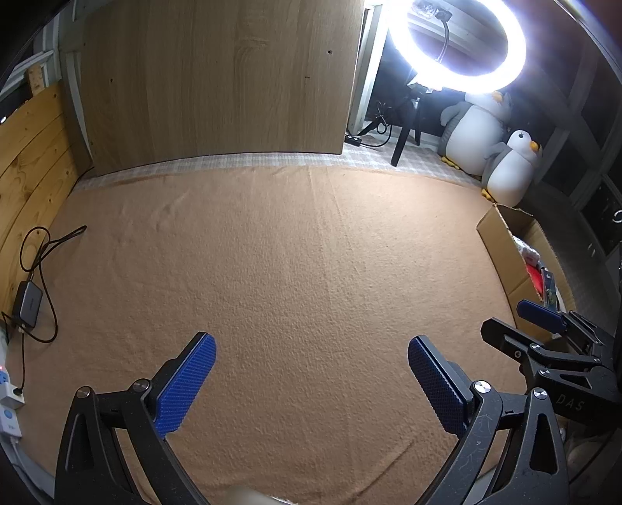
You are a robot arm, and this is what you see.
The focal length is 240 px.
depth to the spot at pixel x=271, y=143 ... 41.3 centimetres.
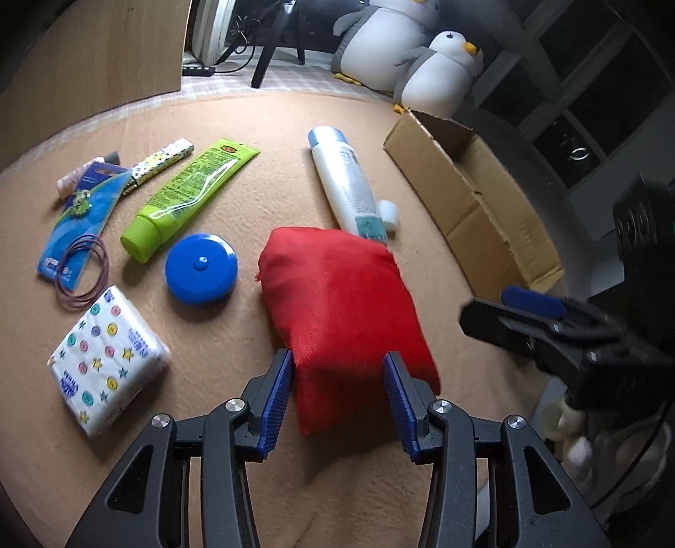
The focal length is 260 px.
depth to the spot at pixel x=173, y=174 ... 18.2 centimetres.
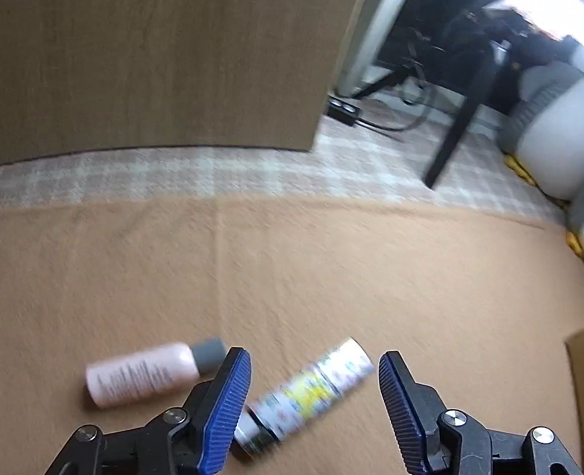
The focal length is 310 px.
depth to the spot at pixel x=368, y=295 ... 18.9 centimetres.
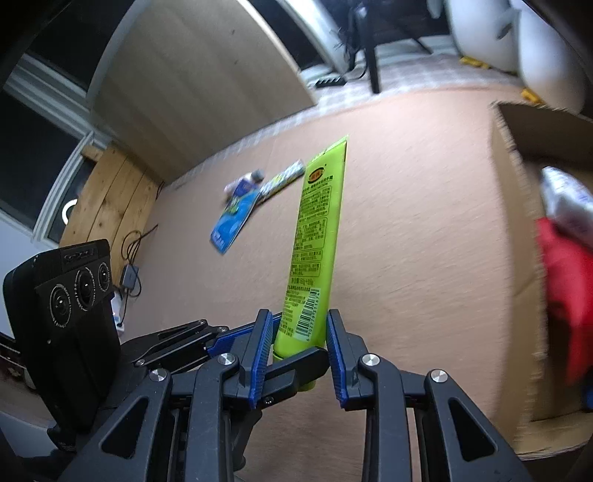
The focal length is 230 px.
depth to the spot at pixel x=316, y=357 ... 10.5 centimetres.
